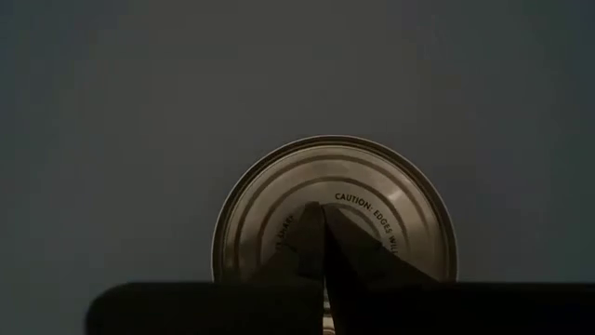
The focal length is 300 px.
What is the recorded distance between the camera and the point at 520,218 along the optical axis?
0.136 meters

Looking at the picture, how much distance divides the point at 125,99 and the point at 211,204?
0.221ft

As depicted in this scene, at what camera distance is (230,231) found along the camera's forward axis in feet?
0.377

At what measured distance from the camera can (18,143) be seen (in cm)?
14.6

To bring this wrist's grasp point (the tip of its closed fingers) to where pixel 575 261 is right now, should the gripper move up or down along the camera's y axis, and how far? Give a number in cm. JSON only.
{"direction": "down", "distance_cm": 2.2}

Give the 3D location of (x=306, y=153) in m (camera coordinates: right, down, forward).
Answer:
(0.003, -0.007, 0.116)

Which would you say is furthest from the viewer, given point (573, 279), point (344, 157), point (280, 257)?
point (573, 279)

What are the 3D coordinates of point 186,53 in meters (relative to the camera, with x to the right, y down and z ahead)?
(-0.055, -0.057, 0.147)

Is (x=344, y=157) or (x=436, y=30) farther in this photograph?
(x=436, y=30)

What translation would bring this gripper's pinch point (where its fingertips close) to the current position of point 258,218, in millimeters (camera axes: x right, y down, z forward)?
(-25, -1, 4)

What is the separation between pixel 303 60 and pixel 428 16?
0.210 ft

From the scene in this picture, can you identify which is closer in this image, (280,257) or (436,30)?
(280,257)

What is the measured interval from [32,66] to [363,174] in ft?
0.558

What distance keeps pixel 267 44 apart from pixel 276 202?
8.0cm

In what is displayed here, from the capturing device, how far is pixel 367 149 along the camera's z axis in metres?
0.114

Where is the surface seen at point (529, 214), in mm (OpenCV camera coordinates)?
(105, 20, 136)

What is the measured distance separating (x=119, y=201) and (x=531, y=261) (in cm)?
19.3

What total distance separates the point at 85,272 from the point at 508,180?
20.3 centimetres

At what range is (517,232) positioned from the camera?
5.36 inches

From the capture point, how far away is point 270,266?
0.210ft

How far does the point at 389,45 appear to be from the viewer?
0.473 feet

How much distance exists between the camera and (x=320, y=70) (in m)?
0.144

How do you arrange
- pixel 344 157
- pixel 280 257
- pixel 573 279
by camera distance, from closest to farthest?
pixel 280 257, pixel 344 157, pixel 573 279

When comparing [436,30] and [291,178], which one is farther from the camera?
[436,30]

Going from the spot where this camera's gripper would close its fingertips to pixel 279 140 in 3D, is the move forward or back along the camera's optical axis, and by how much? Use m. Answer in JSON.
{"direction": "forward", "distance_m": 0.033}

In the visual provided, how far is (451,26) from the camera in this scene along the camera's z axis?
14.4 cm

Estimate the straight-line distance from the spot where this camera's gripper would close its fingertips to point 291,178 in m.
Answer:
0.021
